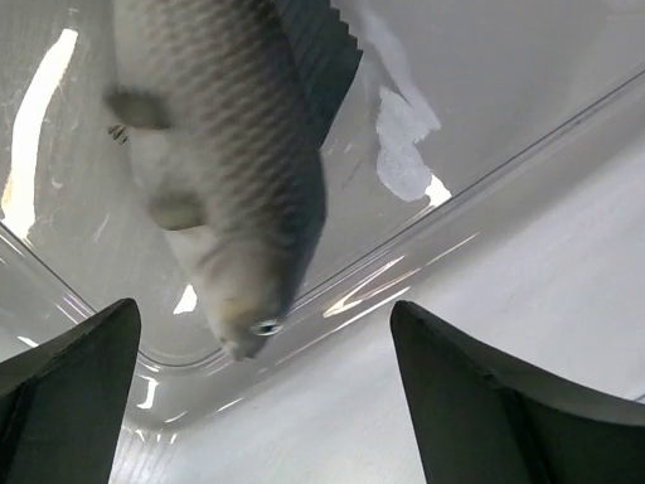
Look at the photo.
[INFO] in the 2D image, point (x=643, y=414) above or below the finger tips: below
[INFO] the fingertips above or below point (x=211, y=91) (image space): below
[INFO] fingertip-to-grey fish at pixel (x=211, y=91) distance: 6.6 cm
